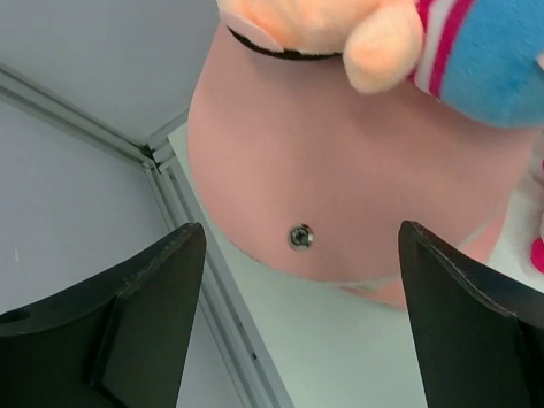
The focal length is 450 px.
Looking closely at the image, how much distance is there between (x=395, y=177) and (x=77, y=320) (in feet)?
0.501

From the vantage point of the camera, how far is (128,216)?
2.045 ft

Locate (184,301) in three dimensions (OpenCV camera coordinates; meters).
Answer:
(-0.024, 0.027, 0.129)

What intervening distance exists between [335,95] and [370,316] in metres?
0.374

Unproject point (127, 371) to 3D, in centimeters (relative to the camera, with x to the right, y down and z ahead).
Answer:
(-2.8, 3.2, 9.0)

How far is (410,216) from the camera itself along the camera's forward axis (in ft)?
0.624

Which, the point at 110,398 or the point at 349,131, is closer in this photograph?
the point at 110,398

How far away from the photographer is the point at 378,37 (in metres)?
0.137

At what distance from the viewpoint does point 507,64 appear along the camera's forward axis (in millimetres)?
132

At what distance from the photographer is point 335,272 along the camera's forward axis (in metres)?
0.198

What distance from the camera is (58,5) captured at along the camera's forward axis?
1.650 ft

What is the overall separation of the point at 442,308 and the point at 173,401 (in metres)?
0.073

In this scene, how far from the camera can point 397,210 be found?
19.3 cm

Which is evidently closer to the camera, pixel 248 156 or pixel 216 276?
pixel 248 156

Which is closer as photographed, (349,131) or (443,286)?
(443,286)

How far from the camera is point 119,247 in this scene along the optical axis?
564mm

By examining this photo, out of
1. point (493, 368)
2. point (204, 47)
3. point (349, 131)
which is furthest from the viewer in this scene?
point (204, 47)

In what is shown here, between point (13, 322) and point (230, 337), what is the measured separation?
56.5 cm

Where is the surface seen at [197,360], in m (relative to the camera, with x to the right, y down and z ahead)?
(-0.090, 0.188, 0.560)

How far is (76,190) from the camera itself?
1.827 ft

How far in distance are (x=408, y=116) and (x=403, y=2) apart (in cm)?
7.0

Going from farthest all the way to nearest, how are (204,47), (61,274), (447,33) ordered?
(204,47) → (61,274) → (447,33)

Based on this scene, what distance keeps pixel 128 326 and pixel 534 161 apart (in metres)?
0.532
